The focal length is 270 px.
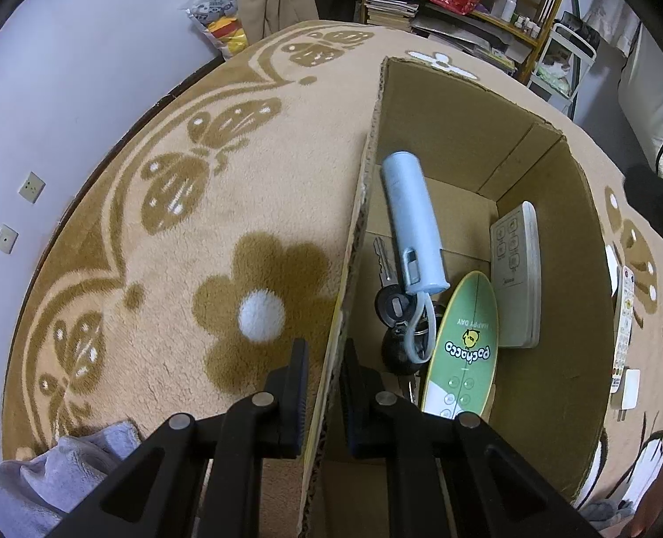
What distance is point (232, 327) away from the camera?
178 millimetres

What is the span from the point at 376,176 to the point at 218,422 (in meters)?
0.20

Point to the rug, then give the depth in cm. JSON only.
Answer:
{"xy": [159, 263], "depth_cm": 19.5}

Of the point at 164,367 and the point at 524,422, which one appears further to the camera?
the point at 164,367

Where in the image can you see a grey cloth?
(53, 478)

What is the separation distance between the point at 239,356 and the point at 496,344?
18.2 cm

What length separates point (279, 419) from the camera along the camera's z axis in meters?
0.07

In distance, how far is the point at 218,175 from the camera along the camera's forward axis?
225mm

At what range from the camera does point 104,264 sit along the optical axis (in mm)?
201

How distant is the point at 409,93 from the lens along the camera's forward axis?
14.4 centimetres

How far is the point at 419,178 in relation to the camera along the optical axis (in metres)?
0.19

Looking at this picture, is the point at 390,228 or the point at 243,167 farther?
the point at 243,167

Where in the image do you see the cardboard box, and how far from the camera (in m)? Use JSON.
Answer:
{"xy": [547, 271], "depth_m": 0.144}

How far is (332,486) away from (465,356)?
0.412 ft

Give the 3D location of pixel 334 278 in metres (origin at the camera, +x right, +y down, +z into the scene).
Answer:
(0.002, 0.007, 0.192)

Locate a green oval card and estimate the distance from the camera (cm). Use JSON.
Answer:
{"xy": [465, 342], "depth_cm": 16.5}

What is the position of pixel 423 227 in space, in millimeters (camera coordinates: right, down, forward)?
(62, -28, 175)

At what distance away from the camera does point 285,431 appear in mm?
68

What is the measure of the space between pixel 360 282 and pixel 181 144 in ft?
0.81

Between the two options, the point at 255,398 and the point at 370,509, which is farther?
the point at 370,509

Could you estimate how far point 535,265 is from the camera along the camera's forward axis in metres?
0.15

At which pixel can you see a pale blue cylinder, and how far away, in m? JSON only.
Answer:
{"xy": [415, 228], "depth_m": 0.176}

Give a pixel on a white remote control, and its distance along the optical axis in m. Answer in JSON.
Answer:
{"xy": [518, 276], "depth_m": 0.160}
